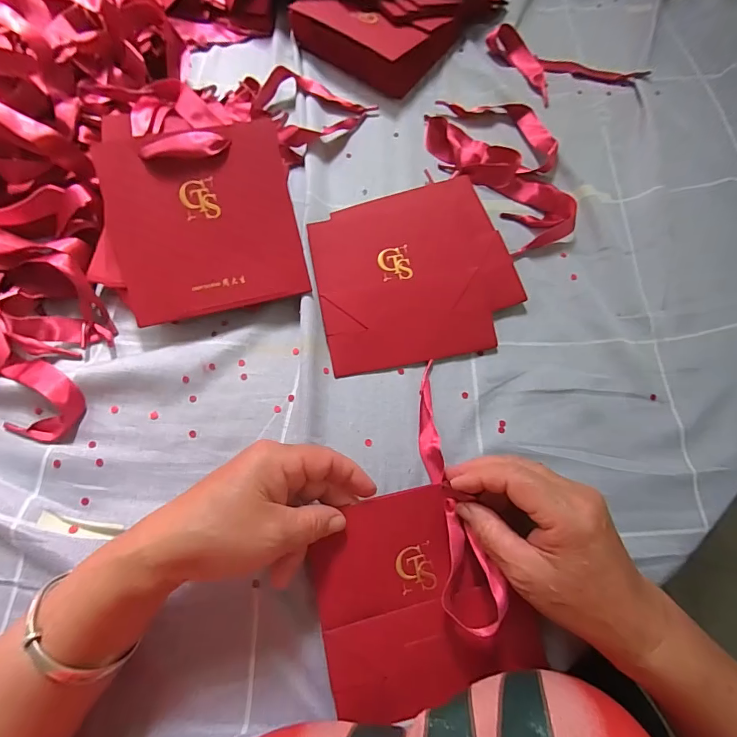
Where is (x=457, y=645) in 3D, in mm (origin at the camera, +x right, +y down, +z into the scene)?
(57, 177, 254)

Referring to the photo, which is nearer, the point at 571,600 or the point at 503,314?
the point at 571,600

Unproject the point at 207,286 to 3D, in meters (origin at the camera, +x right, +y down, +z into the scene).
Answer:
(-0.128, -0.065, 0.316)

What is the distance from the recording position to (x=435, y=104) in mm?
434

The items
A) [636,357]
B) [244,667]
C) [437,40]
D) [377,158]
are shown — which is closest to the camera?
[244,667]

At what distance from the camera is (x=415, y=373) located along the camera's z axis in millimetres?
326

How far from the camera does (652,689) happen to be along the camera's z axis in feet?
0.725

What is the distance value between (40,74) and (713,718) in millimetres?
633

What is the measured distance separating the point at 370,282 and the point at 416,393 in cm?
10.2

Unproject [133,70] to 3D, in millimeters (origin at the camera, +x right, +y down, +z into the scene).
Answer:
(-221, -280, 373)

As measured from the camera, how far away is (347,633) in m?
0.254

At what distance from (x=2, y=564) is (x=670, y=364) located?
20.93 inches

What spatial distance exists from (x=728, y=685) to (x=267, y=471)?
0.281 meters

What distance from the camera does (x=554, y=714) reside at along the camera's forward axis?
203 millimetres

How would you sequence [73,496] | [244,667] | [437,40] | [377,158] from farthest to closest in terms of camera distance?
[437,40] → [377,158] → [73,496] → [244,667]

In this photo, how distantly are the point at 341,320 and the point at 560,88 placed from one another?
402mm

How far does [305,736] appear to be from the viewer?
0.209 meters

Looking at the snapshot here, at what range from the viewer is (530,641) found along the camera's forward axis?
266 mm

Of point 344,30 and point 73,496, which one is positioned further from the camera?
point 344,30

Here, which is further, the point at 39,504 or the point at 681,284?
the point at 681,284

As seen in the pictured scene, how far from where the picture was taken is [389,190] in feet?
1.301

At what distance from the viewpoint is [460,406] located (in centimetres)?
32.1

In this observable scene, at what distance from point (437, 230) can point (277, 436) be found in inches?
8.77
